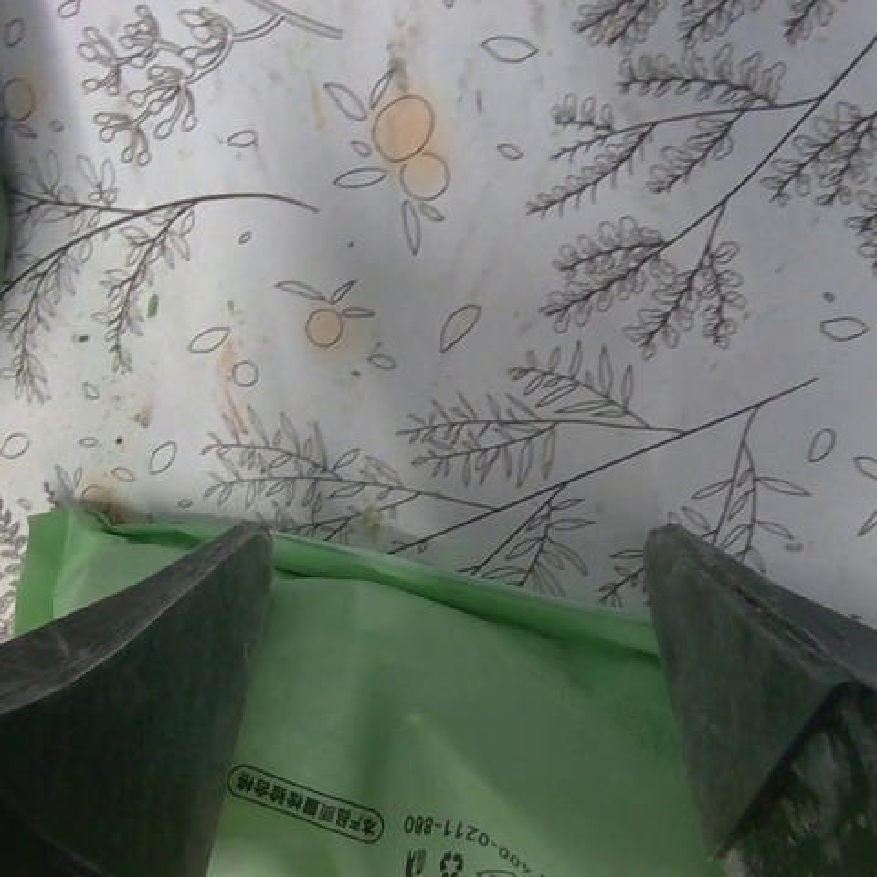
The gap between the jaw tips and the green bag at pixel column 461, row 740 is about 3 cm.
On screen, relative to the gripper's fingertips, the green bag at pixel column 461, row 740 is lower.
